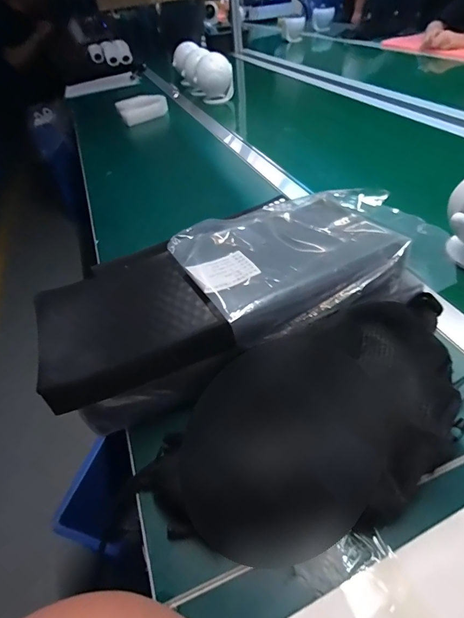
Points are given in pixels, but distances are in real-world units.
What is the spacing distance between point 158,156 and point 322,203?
37.63 inches

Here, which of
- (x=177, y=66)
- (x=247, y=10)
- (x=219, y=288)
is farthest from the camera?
(x=247, y=10)

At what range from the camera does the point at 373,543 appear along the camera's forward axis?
268 mm

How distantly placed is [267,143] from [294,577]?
1.989 m

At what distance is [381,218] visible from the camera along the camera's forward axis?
39.0 cm

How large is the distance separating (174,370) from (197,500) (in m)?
0.106

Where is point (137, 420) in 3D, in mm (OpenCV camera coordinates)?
(-92, 109, 353)

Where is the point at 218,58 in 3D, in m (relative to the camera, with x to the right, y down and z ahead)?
(-0.041, -0.751, 1.052)

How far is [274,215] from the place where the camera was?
436 mm

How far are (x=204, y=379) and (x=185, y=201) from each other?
113.5cm

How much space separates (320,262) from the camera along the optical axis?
346 mm

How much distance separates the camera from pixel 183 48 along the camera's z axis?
1218mm

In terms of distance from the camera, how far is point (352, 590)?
0.252 metres

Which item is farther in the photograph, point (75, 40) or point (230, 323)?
point (75, 40)

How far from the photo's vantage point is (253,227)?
41.6cm

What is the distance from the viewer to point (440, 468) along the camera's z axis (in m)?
0.301

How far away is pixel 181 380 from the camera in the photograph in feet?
1.101

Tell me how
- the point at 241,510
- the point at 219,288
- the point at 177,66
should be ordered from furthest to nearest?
the point at 177,66 > the point at 219,288 > the point at 241,510

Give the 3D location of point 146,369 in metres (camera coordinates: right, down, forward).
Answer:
(-0.073, 0.052, 0.312)

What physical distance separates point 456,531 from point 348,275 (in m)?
0.213

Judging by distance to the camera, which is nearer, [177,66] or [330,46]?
[177,66]

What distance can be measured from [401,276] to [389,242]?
4.9 centimetres

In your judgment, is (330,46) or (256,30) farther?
(256,30)
